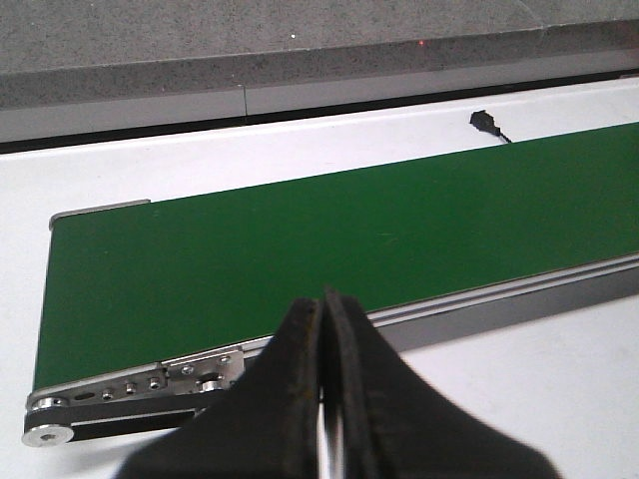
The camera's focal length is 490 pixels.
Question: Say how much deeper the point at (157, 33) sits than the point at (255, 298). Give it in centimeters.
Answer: about 20.8 cm

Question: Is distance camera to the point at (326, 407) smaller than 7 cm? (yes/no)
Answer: no

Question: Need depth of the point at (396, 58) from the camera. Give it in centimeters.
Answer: about 58.4 cm

